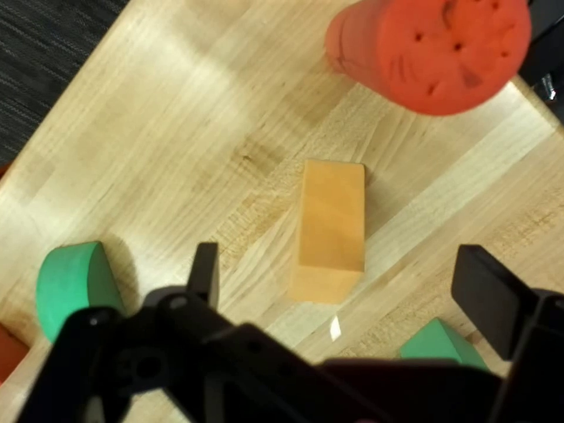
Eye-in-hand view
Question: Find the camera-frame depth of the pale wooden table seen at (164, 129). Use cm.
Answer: I'd estimate 27.1 centimetres.

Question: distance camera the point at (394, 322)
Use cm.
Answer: Close to 31.9 centimetres.

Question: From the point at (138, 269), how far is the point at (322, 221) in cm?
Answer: Estimated: 14.0 centimetres.

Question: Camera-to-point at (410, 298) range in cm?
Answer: Close to 31.2 centimetres.

